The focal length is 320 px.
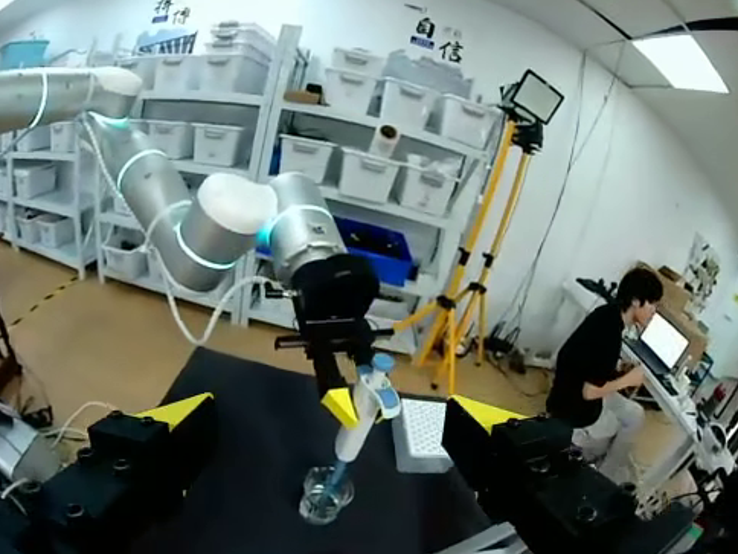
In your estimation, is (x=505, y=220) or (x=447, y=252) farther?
(x=447, y=252)

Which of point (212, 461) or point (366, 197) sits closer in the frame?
point (212, 461)

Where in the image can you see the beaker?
(327, 498)

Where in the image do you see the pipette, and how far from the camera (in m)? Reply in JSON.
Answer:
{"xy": [365, 405], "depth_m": 0.268}

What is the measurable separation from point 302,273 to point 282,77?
1465 mm

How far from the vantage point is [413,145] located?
5.915 ft

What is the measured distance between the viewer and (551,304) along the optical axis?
2484 mm

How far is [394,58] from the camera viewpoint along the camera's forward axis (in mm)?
1764

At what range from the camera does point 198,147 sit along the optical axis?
58.61 inches

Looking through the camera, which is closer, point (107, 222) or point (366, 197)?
point (366, 197)

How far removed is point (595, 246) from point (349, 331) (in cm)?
282.2

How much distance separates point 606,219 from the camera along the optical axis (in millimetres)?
2199

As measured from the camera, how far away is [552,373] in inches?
95.66

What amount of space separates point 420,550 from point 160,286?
2.117 metres

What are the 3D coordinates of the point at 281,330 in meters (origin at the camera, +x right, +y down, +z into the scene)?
(-0.567, 0.347, 2.022)

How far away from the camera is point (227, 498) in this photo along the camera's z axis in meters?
0.353

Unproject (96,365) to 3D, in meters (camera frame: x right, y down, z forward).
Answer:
(-1.409, 0.462, 1.190)

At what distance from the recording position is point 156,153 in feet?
1.331

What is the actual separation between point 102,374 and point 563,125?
335.5cm
